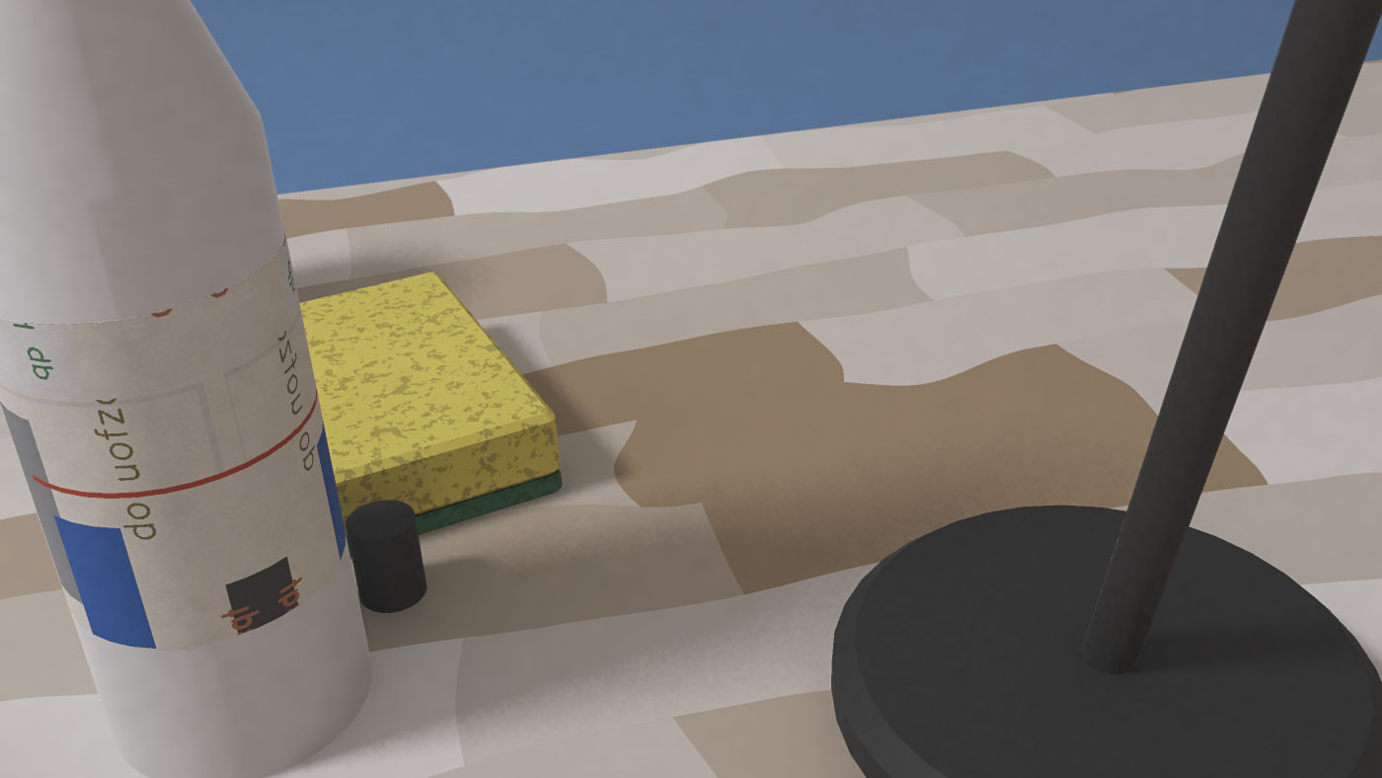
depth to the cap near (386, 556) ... 345 millimetres
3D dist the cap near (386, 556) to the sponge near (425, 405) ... 59 millimetres
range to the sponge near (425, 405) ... 392 millimetres
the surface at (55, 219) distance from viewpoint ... 237 millimetres
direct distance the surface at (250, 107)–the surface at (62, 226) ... 43 millimetres
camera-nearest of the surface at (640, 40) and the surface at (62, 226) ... the surface at (62, 226)
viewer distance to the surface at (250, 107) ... 263 millimetres
